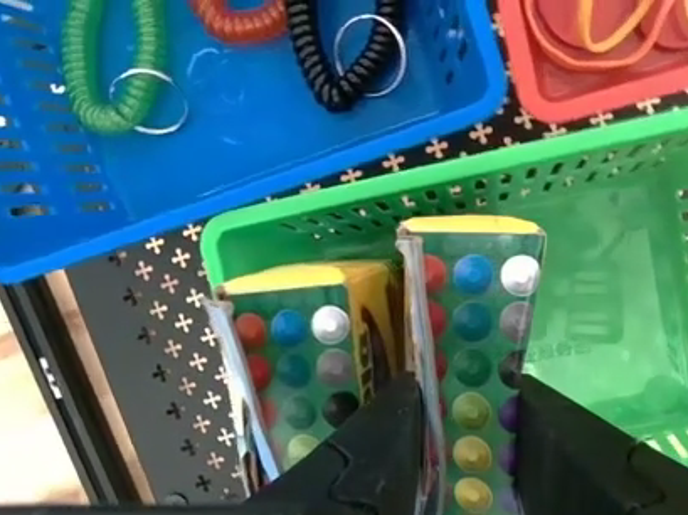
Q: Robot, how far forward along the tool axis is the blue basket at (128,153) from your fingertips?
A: 10.9 centimetres
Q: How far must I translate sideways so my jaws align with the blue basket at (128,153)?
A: 11.6 centimetres to the left
